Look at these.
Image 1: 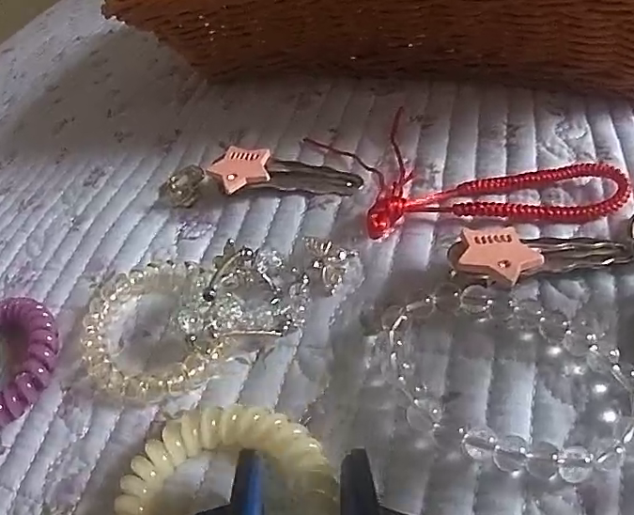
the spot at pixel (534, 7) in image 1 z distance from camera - 18.1 cm
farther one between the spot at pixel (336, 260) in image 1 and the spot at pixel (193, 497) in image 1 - The spot at pixel (336, 260) in image 1
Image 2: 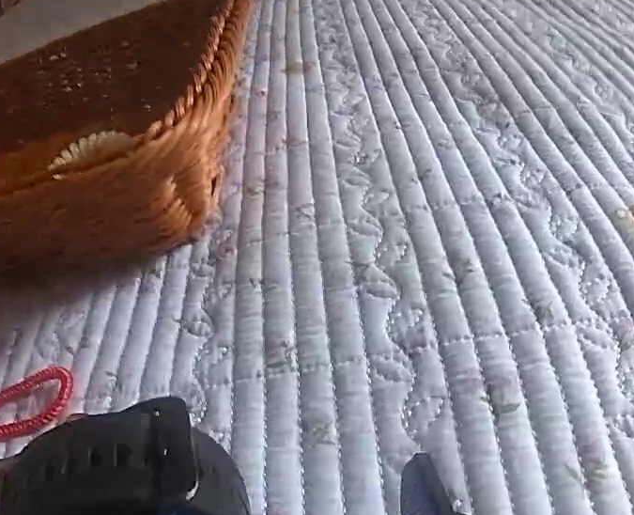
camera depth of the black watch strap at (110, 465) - 10.4 cm
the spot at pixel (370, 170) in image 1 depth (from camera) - 20.3 cm
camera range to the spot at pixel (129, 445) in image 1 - 14.4 cm
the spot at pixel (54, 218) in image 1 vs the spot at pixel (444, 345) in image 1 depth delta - 8.5 cm
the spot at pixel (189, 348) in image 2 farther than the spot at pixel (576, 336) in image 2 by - 3.1 cm
